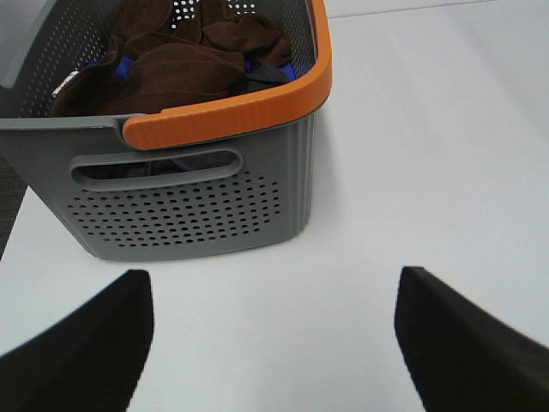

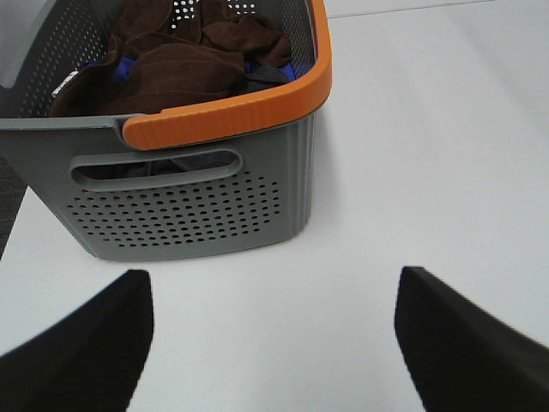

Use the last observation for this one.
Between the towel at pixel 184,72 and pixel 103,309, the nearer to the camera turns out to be pixel 103,309.
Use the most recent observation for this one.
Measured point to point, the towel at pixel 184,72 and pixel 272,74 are 0.121 metres apart.
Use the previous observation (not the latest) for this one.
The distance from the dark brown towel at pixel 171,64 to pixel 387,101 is 0.283 metres.
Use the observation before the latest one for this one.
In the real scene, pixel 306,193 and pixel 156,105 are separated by 0.155 metres, point to point.
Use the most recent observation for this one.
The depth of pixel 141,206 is 0.337 metres.
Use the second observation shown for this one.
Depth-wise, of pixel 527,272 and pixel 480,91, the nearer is pixel 527,272.
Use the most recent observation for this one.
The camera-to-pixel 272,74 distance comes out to 0.491 metres.
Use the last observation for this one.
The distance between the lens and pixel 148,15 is 0.543 metres.
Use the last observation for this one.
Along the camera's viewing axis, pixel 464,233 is 0.416 metres out.
